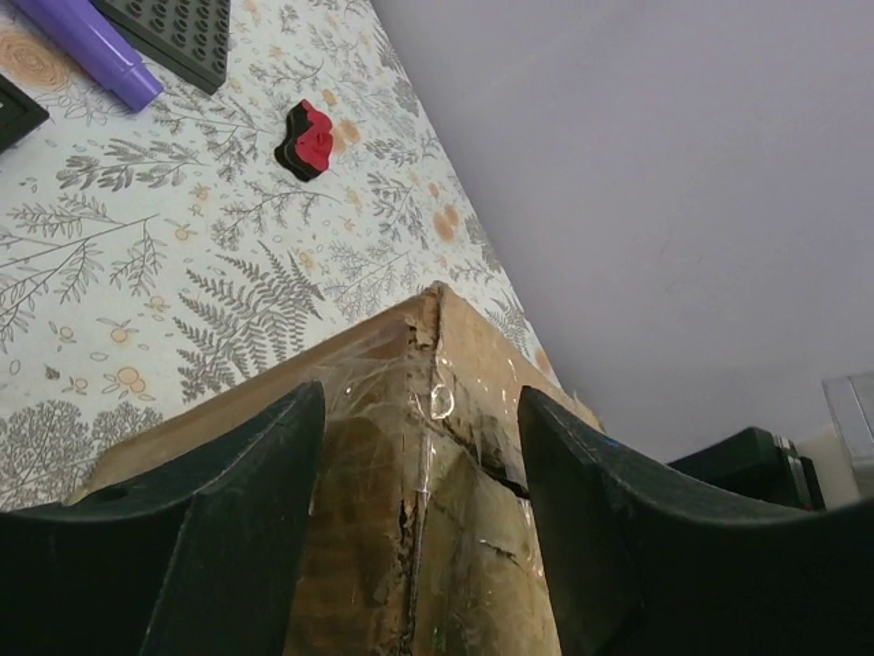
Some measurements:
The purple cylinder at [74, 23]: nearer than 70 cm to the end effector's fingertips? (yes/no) yes
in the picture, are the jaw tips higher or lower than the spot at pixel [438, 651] higher
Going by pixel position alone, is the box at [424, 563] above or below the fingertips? below
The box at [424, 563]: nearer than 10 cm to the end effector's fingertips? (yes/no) yes
